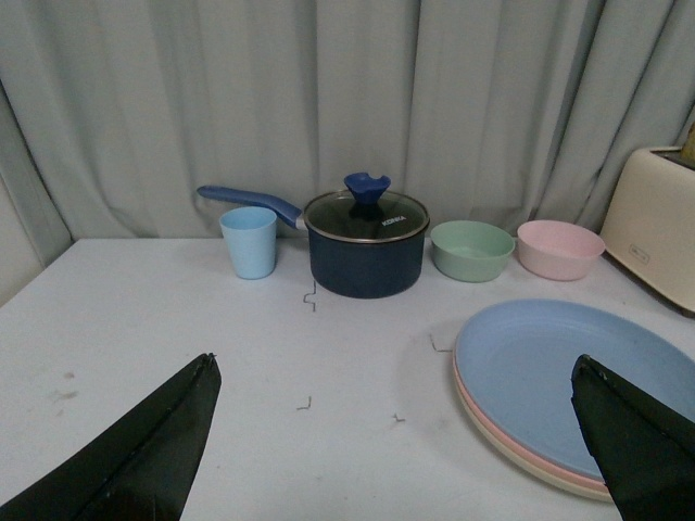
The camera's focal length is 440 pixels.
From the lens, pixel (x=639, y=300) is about 57.9cm away.
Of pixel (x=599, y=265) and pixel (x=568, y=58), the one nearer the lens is pixel (x=568, y=58).
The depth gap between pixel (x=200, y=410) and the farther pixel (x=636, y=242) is 51.0cm.
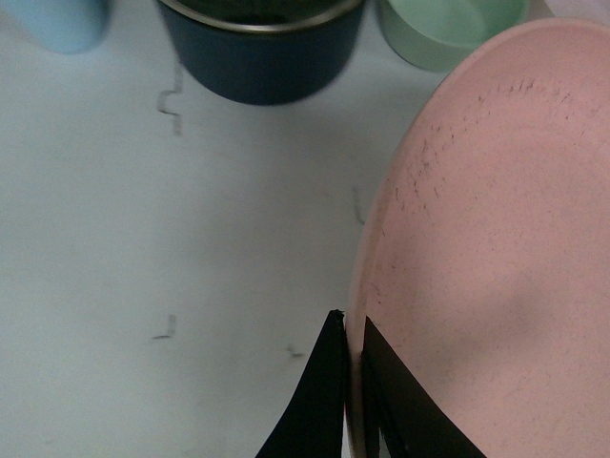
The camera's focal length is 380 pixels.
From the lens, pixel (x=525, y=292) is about 14.5cm away.
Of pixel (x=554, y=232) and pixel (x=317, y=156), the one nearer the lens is pixel (x=554, y=232).
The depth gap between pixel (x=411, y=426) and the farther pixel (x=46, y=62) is 24.4cm.
